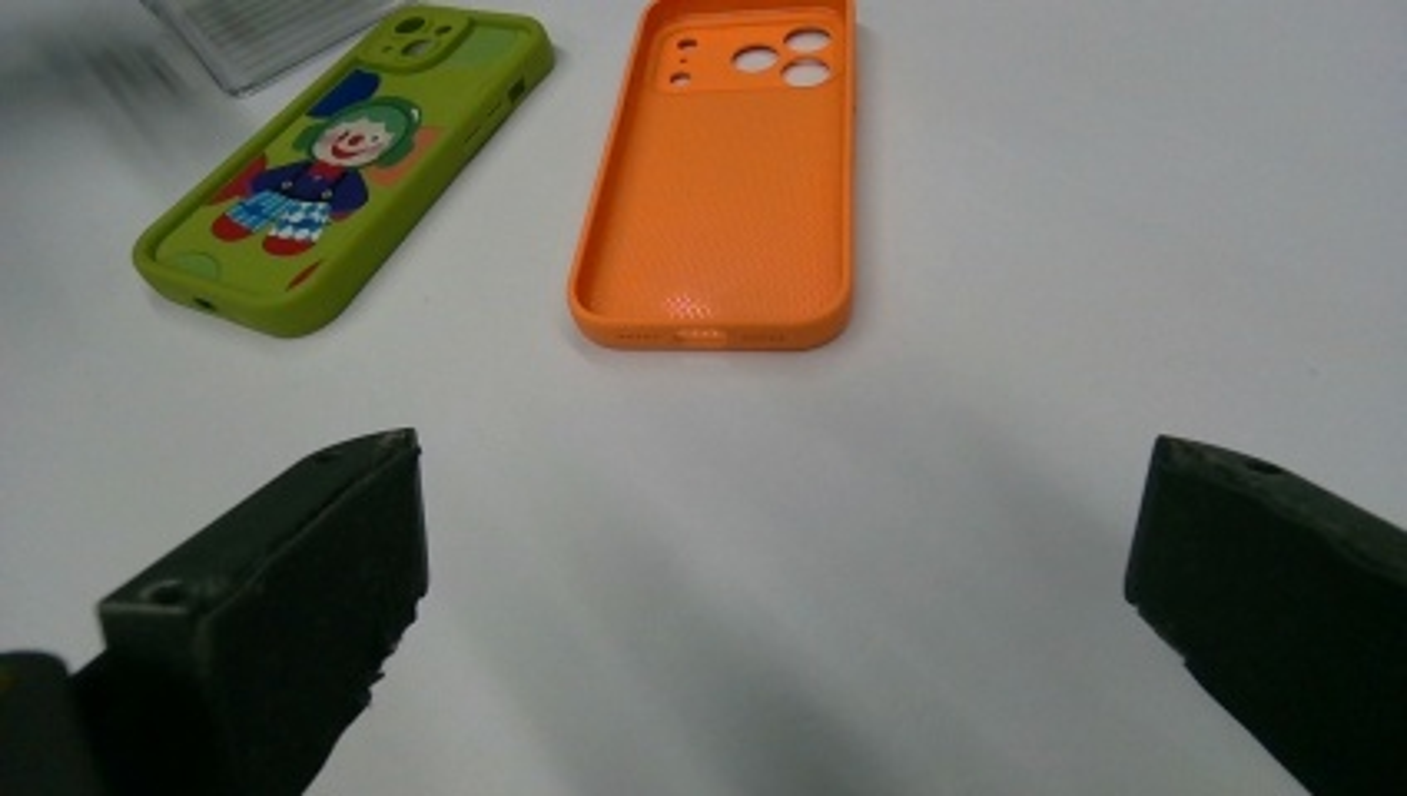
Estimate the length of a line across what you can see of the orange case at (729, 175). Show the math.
Real span ≈ 7.5 cm
Edge pixels: (598, 175), (851, 175)
Span in pixels = 851 - 598 = 253 px
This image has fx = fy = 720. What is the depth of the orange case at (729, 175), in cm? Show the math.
Depth = focal length × real span / span in pixels = 720 × 7.5 / 253 = 21.3 cm
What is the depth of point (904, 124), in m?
0.220
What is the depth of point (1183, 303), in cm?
17.0
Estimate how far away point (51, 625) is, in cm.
16.9
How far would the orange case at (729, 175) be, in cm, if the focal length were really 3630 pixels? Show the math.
Depth = focal length × real span / span in pixels = 3630 × 7.5 / 253 = 107.6 cm
